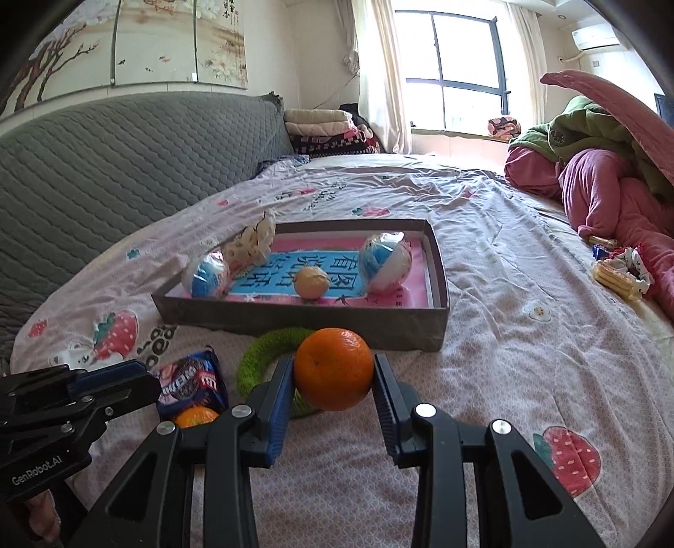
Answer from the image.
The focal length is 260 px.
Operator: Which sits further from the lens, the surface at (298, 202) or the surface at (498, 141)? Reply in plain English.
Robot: The surface at (498, 141).
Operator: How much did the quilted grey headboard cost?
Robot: The photo can't tell me that.
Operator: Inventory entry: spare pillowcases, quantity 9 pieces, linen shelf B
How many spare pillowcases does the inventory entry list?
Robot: 9 pieces
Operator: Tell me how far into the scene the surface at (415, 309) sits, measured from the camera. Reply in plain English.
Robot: 6.7 in, roughly.
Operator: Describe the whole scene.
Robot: A bed with a strawberry-patterned sheet fills a bright room with a large window and pale curtains. A shallow open box with a few items in it sits on the bed, and a black gripper in front holds a round orange fruit. Folded bedding is stacked at the far end, and a pink and green blanket is heaped on the right.
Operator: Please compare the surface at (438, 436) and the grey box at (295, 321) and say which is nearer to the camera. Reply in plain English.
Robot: the surface at (438, 436)
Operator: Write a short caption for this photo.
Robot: A black gripper holds an orange fruit above a bed with a patterned sheet.
